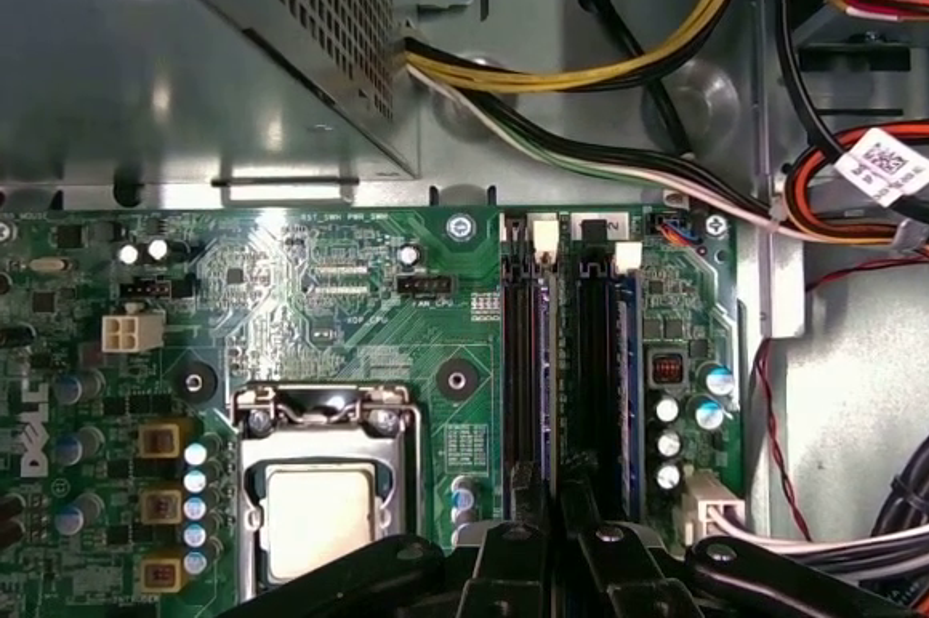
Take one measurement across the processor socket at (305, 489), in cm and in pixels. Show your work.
True size: about 4.9 cm
Opposite edges: (238, 492), (419, 486)
Size in the image = sqrt((419 - 238)^2 + (492 - 486)^2) = 181 px
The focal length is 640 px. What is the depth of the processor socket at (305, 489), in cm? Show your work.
Depth = focal length * true size / size in the image = 640 * 4.9 / 181 = 17.3 cm
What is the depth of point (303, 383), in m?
0.178
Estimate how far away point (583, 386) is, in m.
0.164
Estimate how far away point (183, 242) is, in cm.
18.1
